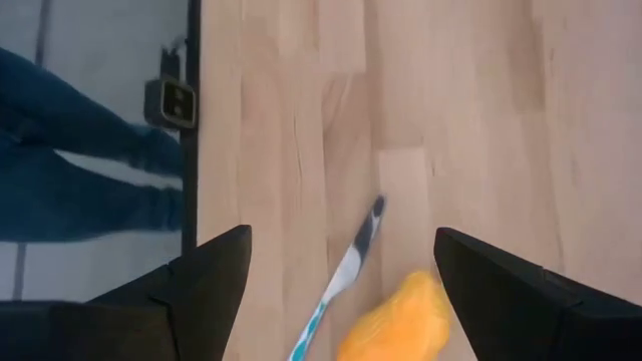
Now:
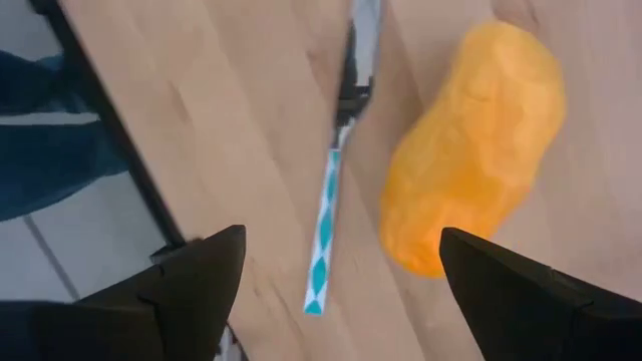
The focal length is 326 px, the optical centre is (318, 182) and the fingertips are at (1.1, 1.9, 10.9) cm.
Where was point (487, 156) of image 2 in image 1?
[400, 347]
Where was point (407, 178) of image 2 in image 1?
[357, 342]
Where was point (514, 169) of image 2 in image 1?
out of view
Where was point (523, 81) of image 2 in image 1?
[429, 314]
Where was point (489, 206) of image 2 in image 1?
out of view
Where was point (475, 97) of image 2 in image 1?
[404, 312]
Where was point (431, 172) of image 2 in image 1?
[371, 343]
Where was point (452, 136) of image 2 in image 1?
[386, 327]
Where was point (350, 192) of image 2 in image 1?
[323, 334]
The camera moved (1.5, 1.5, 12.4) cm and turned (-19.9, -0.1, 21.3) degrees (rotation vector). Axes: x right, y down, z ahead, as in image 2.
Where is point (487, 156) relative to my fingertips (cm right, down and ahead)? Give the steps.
In image 1: (400, 347)
Lens distortion: small
Corrected for the turn = (400, 347) rotated by (19.9, 0.1, -21.3) degrees = (423, 188)
Parallax in x = 423 - 487 = -64 px
Pixels from centre = 423 - 318 = 105 px
Depth = (focal length · move right - pixels from centre · move ahead) / parallax = (326 · 1.5 - 105 · 12.4) / (-64) = (489 - 1302) / (-64) = -813 / (-64) = 12.7 cm
Right of the camera = (x - centre x) · depth / focal length = (487 - 318) · 12.7 / 326 = 6.6 cm
Down from the camera = (y - centre y) · depth / focal length = (156 - 182) · 12.7 / 326 = -1.0 cm
From the fingertips = (right, down, depth) - fingertips = (6.6, -1.0, 12.7) - (1.1, 1.9, 10.9) = (5.5, -2.9, 1.8) cm
Between the fingers? no
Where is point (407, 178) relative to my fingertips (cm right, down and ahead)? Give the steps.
In image 1: (357, 342)
Lens distortion: small
Corrected for the turn = (357, 342) rotated by (19.9, 0.1, -21.3) degrees = (385, 198)
Parallax in x = 385 - 407 = -22 px
Pixels from centre = 385 - 318 = 67 px
Depth = (focal length · move right - pixels from centre · move ahead) / parallax = (326 · 1.5 - 67 · 12.4) / (-22) = (489 - 830.8) / (-22) = -341.8 / (-22) = 15.5 cm
Right of the camera = (x - centre x) · depth / focal length = (407 - 318) · 15.5 / 326 = 4.2 cm
Down from the camera = (y - centre y) · depth / focal length = (178 - 182) · 15.5 / 326 = -0.2 cm
From the fingertips = (right, down, depth) - fingertips = (4.2, -0.2, 15.5) - (1.1, 1.9, 10.9) = (3.1, -2.1, 4.6) cm
Between the fingers? no
